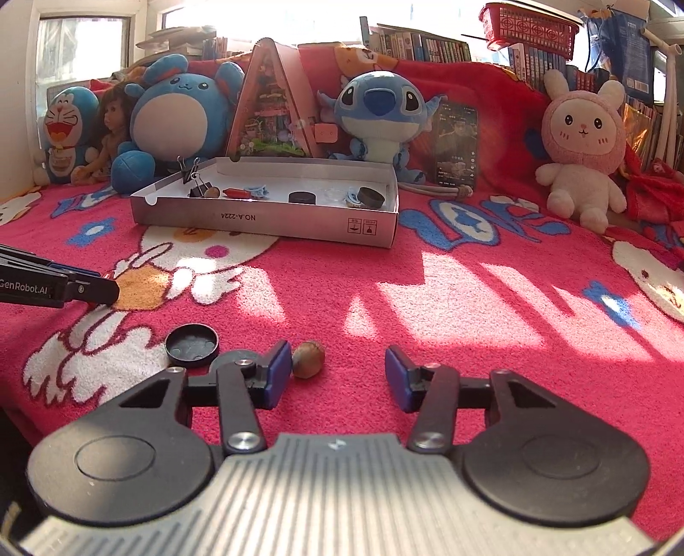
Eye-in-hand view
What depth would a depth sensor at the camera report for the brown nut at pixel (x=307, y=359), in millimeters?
160
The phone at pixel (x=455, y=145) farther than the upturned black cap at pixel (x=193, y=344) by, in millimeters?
332
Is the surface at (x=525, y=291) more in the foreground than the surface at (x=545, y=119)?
yep
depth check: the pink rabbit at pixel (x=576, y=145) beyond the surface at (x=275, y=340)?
yep
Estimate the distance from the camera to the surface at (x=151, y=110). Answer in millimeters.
438
